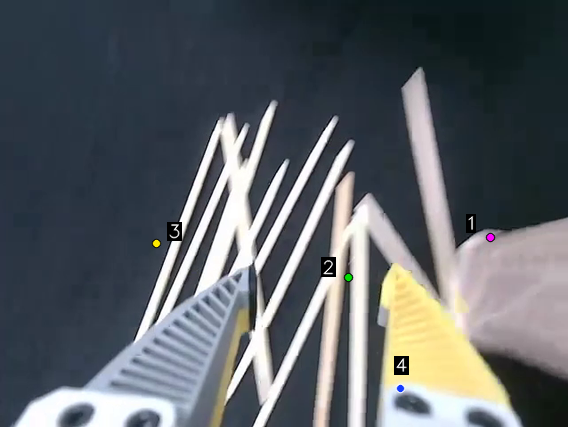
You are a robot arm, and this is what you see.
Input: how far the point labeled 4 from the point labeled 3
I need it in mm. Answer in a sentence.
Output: The segment joining the point labeled 4 and the point labeled 3 has a length of 227 mm.
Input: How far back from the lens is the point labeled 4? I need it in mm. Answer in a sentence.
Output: The depth of the point labeled 4 is 80 mm.
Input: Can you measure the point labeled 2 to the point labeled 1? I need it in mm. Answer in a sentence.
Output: Taking depth into account, the point labeled 2 and the point labeled 1 are 94 mm apart.
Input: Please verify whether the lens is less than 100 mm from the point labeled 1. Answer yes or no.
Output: no
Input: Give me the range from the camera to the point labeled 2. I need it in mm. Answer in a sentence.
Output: The image puts the point labeled 2 at a depth of 268 mm.
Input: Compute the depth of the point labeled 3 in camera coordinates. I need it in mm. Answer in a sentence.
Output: In this image, the depth of the point labeled 3 is roughly 278 mm.
